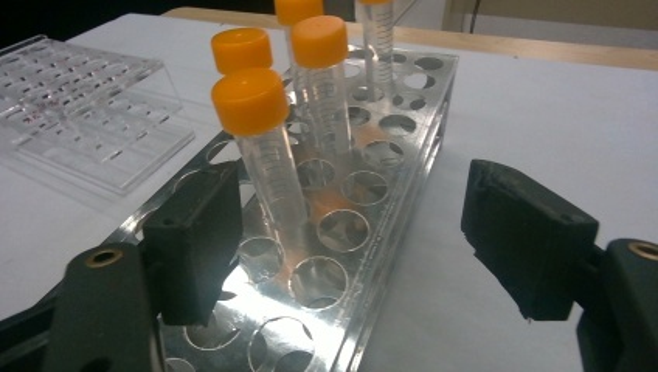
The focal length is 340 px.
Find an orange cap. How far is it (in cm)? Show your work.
Pixel: (250, 101)
Edges: (219, 114), (282, 89)
Size in the image = sqrt((282 - 219)^2 + (114 - 89)^2) = 68 px
Actual size: about 1.9 cm
Depth = focal length * actual size / size in the image = 340 * 1.9 / 68 = 9.5 cm
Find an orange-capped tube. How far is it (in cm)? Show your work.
Pixel: (241, 44)
Edges: (212, 54), (269, 45)
Size in the image = sqrt((269 - 212)^2 + (54 - 45)^2) = 58 px
Actual size: about 2.0 cm
Depth = focal length * actual size / size in the image = 340 * 2.0 / 58 = 11.7 cm
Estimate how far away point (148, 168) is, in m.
0.269
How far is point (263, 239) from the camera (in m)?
0.127
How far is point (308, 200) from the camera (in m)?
0.138
